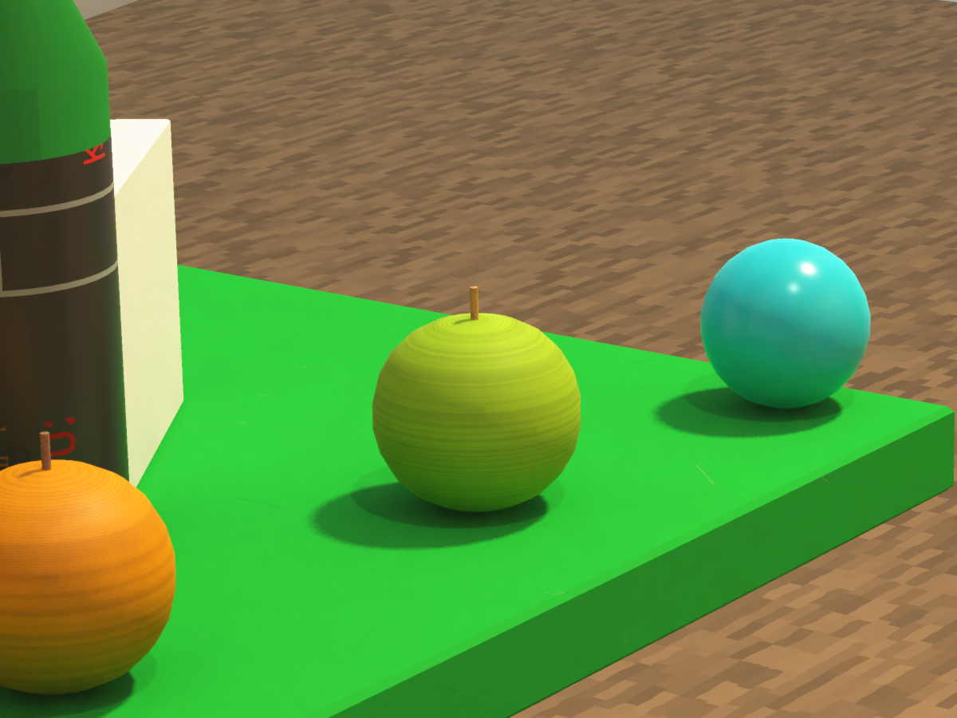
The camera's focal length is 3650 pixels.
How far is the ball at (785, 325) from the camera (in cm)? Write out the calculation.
True span ≈ 5.6 cm
Opposite edges: (785, 238), (785, 408)
Span in pixels = 408 - 238 = 170 px
Depth = focal length · true span / span in pixels = 3650 · 5.6 / 170 = 120.2 cm
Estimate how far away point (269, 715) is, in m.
0.974
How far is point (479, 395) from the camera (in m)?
1.099
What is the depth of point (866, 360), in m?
4.000
